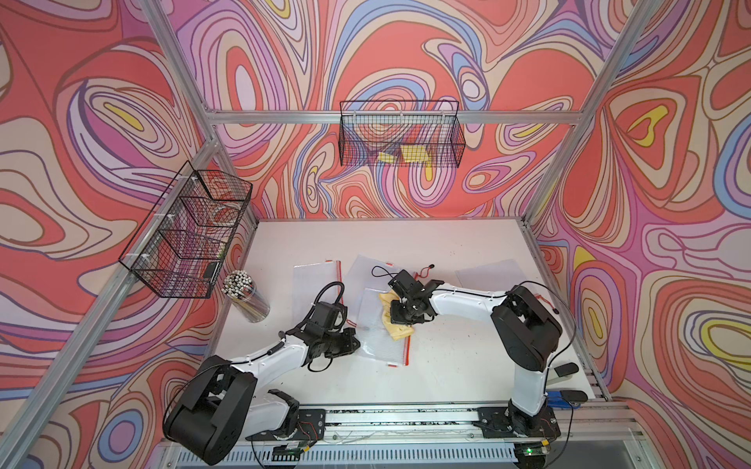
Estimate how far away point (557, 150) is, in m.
1.022
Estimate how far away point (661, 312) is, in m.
0.675
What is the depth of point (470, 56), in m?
0.815
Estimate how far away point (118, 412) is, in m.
0.615
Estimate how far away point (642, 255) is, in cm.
71.7
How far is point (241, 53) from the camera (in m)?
0.792
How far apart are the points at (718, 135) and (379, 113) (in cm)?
76.9
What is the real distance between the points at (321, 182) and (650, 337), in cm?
109.6
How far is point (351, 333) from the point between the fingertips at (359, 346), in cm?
10.4
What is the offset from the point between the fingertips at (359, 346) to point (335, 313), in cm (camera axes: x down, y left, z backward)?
-13.4, 5.4, 13.5
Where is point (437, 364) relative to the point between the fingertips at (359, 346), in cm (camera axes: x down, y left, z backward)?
4.7, -23.5, 1.3
